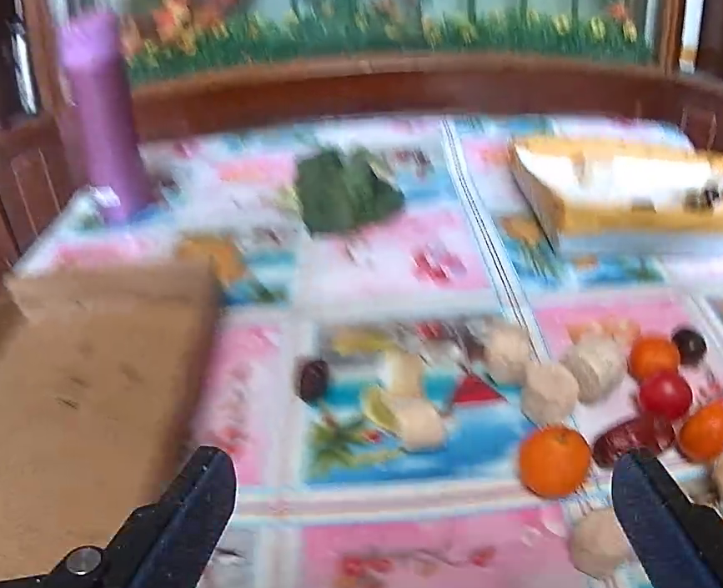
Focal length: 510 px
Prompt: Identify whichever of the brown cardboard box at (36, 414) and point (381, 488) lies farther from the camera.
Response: That would be the brown cardboard box at (36, 414).

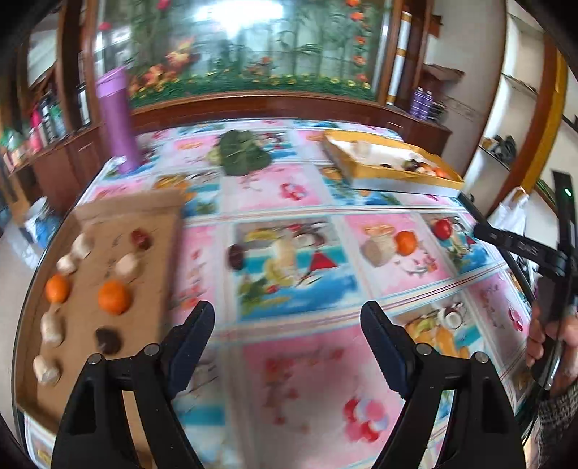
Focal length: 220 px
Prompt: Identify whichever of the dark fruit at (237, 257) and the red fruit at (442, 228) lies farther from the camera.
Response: That would be the red fruit.

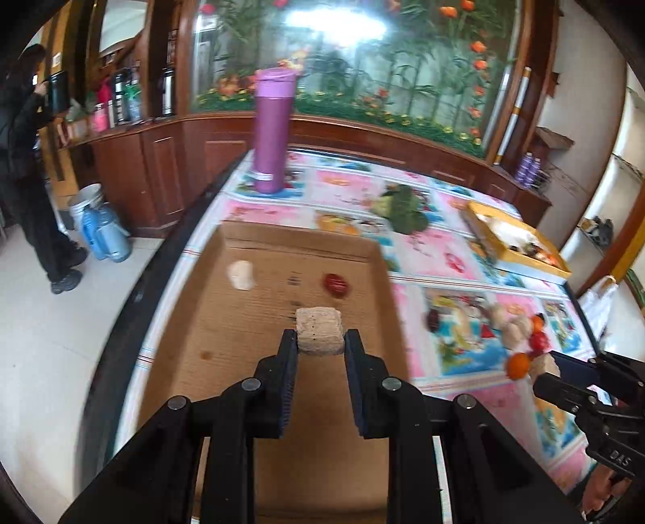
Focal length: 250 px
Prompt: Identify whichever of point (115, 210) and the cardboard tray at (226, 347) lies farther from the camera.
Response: That would be point (115, 210).

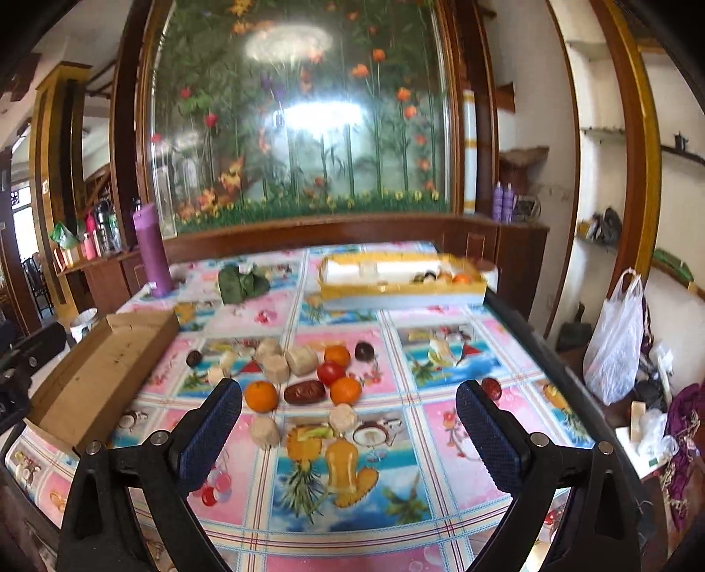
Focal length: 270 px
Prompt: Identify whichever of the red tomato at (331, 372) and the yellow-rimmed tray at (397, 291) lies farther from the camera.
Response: That would be the yellow-rimmed tray.

